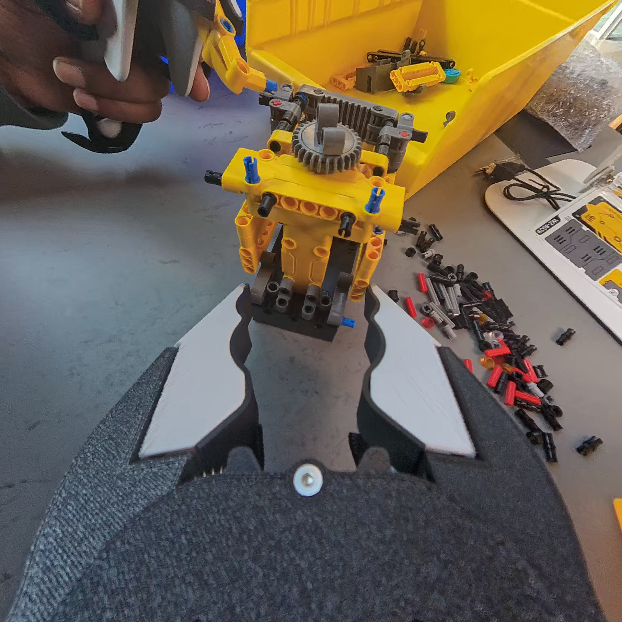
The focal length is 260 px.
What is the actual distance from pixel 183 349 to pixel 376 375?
0.212ft

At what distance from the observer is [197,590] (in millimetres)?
39

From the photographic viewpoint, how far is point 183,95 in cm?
15.5

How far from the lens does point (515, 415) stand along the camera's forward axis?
16.9 cm

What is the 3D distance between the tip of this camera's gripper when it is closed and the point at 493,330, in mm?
143

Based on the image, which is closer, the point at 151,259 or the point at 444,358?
the point at 444,358

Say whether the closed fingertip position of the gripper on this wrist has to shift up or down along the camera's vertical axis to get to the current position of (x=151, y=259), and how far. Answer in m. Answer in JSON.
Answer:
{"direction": "up", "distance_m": 0.024}

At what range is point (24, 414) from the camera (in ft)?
0.471

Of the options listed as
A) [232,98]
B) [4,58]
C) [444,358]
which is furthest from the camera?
[232,98]

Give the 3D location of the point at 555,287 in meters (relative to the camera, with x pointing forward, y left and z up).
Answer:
(0.218, -0.204, 0.019)

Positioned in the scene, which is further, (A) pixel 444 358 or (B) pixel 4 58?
(B) pixel 4 58

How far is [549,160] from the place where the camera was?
298mm

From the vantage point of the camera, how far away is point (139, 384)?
2.99 inches

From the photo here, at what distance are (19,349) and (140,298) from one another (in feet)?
0.231

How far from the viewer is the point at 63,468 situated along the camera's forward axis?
135 millimetres

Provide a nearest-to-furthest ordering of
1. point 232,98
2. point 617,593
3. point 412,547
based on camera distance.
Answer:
point 412,547 < point 617,593 < point 232,98

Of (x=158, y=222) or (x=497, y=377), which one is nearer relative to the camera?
(x=497, y=377)

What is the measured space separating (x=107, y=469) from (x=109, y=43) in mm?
186

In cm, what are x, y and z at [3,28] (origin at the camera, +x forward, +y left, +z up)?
(14.5, 17.1, 15.7)

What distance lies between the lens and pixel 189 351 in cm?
8.8

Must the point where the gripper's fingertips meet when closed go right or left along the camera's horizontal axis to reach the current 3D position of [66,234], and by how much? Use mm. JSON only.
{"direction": "left", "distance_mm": 183}

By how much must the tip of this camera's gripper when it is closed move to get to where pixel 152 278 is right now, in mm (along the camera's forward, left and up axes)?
(35, 114, 9)

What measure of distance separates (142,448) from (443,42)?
0.533 meters

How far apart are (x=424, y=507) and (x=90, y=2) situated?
0.219 meters

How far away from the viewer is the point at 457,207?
0.250 m

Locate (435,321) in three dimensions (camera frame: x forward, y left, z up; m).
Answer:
(0.193, -0.092, -0.008)

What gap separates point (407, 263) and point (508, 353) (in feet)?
0.315
